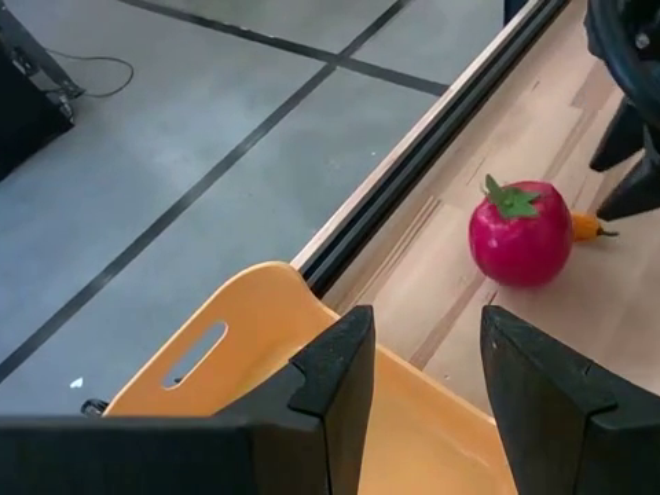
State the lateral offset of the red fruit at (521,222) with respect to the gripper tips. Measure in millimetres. 66 mm to the right to line up with the red fruit at (521,222).
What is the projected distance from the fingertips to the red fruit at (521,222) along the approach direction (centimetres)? Estimated 15.7 cm.
